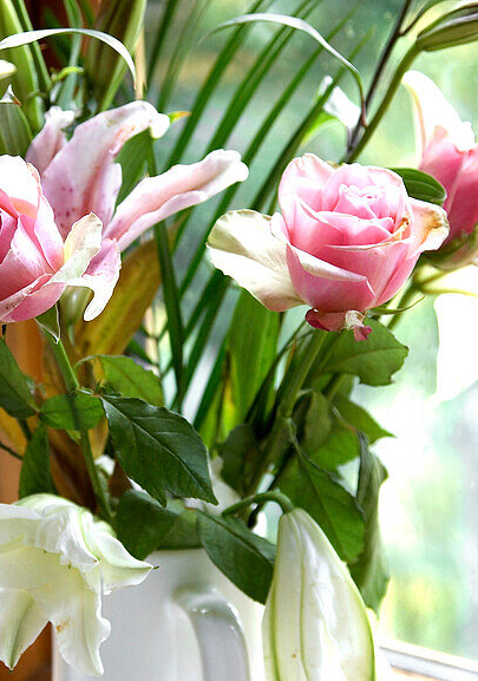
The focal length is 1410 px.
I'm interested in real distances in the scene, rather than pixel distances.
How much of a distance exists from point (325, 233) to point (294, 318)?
0.33 m

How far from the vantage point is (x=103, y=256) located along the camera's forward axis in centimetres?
56

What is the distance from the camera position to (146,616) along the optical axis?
67 centimetres

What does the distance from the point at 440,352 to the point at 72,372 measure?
19 cm

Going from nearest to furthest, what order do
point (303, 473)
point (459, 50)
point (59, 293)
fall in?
point (59, 293) < point (303, 473) < point (459, 50)

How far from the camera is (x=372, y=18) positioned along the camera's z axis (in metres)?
0.83

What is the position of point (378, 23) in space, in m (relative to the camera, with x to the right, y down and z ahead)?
(0.08, -0.18, 0.83)

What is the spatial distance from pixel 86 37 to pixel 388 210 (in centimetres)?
23

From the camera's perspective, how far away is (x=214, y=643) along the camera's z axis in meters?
0.65

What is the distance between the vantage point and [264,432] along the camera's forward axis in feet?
2.31

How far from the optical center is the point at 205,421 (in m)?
0.79

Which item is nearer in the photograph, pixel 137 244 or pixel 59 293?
pixel 59 293

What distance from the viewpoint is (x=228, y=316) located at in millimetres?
918

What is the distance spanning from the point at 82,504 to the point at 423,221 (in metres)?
0.24

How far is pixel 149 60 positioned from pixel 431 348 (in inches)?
9.8

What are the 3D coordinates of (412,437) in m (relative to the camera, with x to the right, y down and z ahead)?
(0.11, 0.06, 0.88)

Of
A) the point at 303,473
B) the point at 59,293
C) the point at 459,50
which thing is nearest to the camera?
the point at 59,293

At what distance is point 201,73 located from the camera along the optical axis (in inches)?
34.8

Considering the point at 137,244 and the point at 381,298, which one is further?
the point at 137,244

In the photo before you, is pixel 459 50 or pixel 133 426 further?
pixel 459 50

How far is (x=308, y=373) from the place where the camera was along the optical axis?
68cm

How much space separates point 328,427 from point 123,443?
0.41 ft

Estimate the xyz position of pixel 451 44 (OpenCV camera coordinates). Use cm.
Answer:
(9, -13, 65)
